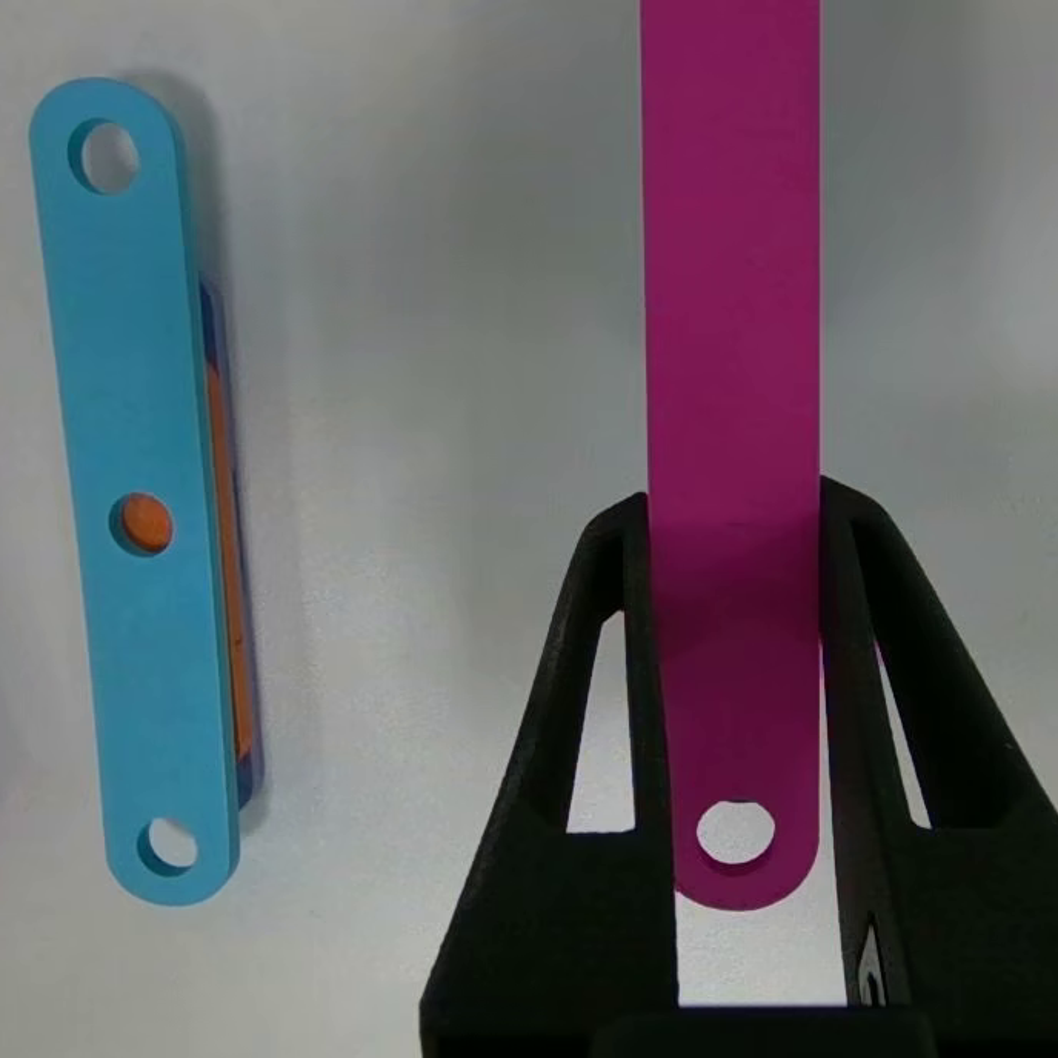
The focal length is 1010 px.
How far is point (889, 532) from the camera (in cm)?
11.8
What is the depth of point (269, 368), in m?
0.150
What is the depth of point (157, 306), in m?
0.135
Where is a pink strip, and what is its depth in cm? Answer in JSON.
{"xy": [725, 48], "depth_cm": 10.3}
